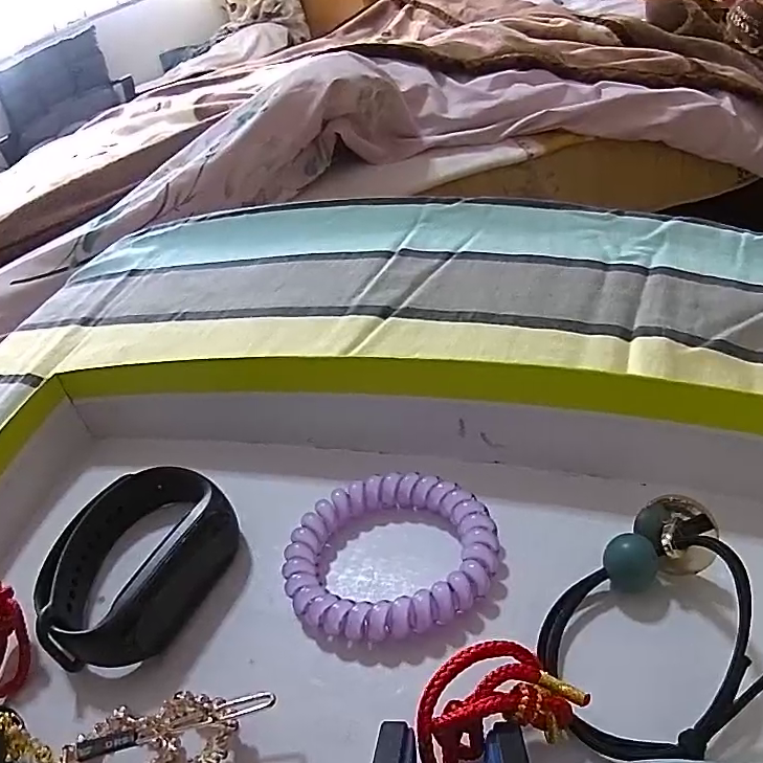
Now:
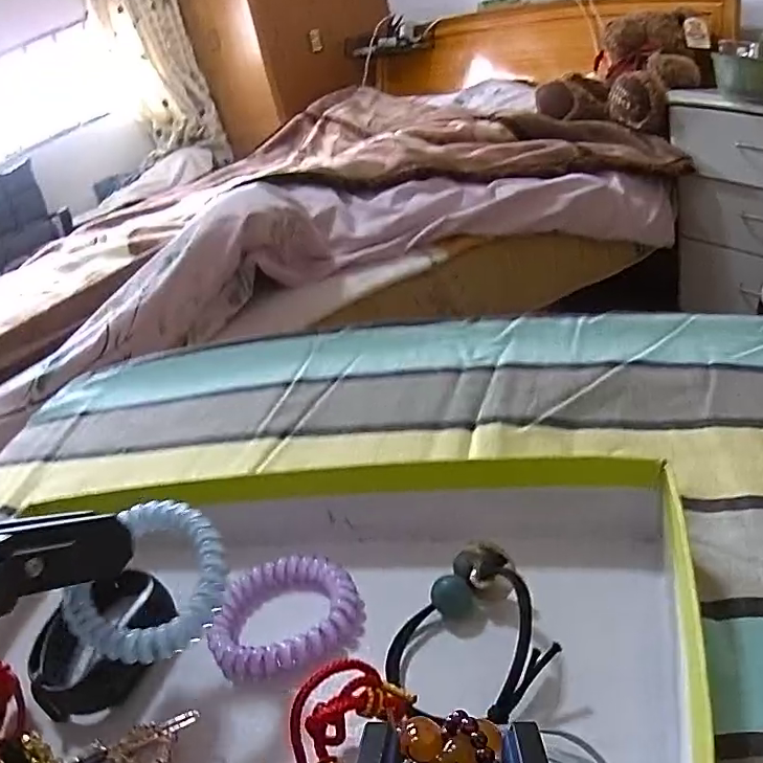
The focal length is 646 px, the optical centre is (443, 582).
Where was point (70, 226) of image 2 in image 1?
[132, 93]
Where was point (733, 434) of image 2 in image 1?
out of view
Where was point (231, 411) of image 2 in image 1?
[317, 280]
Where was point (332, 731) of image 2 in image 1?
[466, 739]
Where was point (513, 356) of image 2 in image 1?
[668, 260]
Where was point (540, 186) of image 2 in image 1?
[649, 94]
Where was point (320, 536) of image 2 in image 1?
[444, 449]
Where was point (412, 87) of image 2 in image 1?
out of view
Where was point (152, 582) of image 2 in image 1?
[209, 489]
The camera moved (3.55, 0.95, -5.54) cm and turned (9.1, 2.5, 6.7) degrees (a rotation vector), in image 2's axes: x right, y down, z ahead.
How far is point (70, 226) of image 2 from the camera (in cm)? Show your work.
In image 1: (132, 93)
Lens distortion: too large to triangulate
Depth ≈ 187.7 cm
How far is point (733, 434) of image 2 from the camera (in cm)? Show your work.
In image 1: out of view, so can't triangulate
Depth ≈ 24.7 cm
